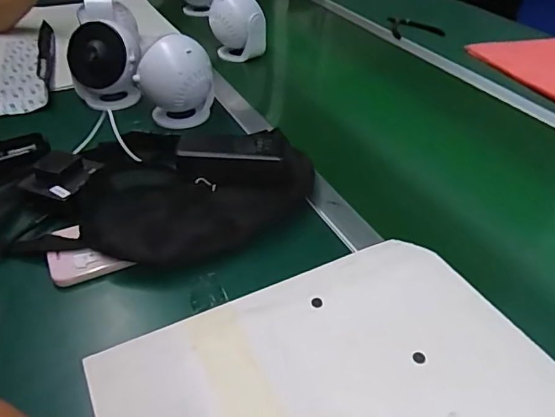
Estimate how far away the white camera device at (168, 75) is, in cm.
70.8
